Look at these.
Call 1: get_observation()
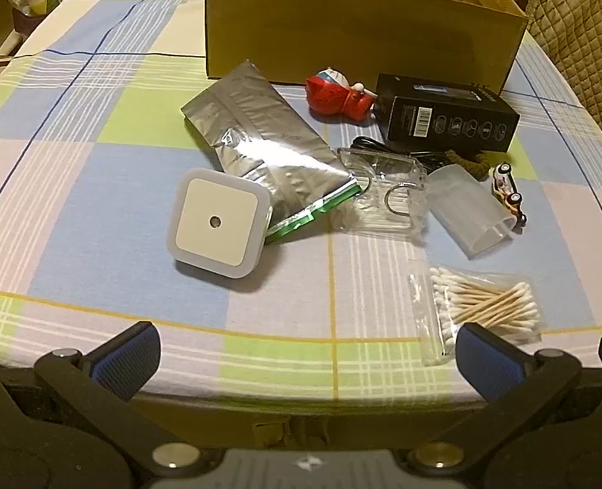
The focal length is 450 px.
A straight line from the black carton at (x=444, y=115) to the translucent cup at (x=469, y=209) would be 9.4 cm long.
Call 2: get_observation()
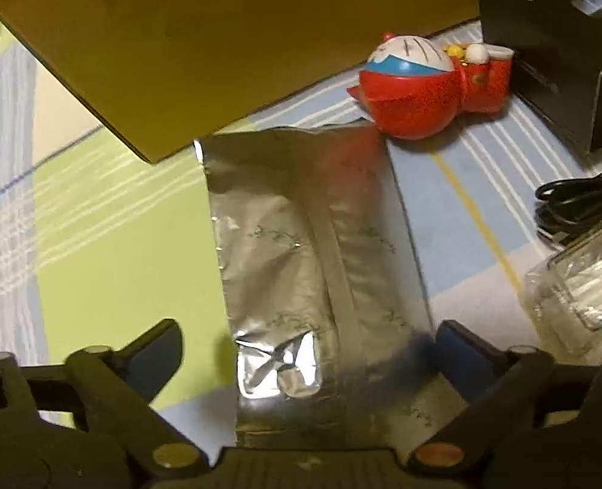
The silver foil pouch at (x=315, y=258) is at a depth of 13.5 cm.
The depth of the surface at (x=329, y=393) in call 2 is 12.0 cm.
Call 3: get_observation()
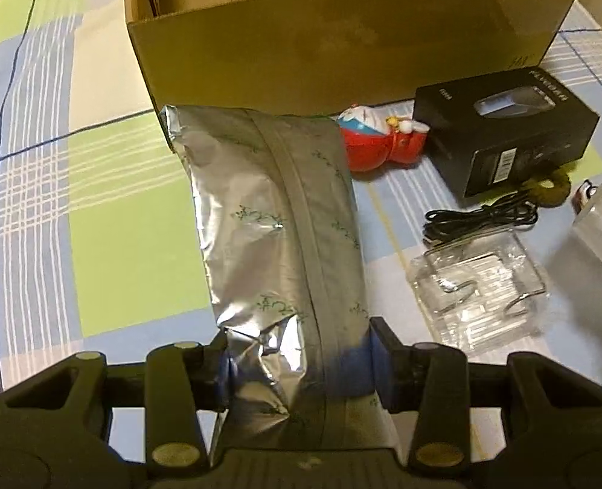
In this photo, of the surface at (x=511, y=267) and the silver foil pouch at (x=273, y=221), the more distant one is the surface at (x=511, y=267).
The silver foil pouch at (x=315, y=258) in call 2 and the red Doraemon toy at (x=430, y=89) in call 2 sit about 8.2 cm from each other.
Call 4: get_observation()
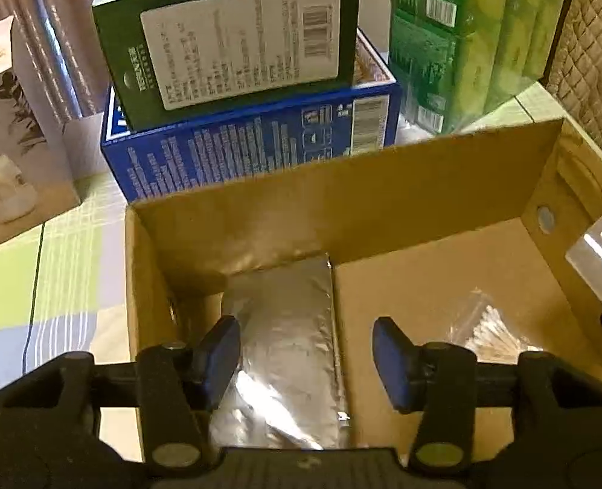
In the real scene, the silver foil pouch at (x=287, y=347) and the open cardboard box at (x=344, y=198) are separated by 11.0 cm, point to point.
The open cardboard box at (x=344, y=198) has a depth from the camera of 30.8 cm.
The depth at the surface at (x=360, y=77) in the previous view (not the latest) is 30.4 cm.
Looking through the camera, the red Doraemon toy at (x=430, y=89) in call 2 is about 16.1 cm away.
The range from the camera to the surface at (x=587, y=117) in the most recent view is 68.2 cm.
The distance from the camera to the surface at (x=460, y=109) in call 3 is 28.4 cm.
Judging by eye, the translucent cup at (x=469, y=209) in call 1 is 34.7 cm from the camera.
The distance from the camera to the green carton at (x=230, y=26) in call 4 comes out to 30.3 cm.
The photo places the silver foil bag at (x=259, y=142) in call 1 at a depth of 33.8 cm.
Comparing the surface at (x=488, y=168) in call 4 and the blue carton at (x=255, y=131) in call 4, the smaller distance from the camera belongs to the surface at (x=488, y=168) in call 4.
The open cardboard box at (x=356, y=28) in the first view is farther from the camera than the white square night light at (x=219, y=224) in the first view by 11.4 cm.
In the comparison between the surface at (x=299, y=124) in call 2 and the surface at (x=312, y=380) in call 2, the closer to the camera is the surface at (x=312, y=380) in call 2.
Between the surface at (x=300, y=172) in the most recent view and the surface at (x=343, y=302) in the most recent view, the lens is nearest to the surface at (x=300, y=172) in the most recent view.
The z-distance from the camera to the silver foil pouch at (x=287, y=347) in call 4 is 30.3 cm.
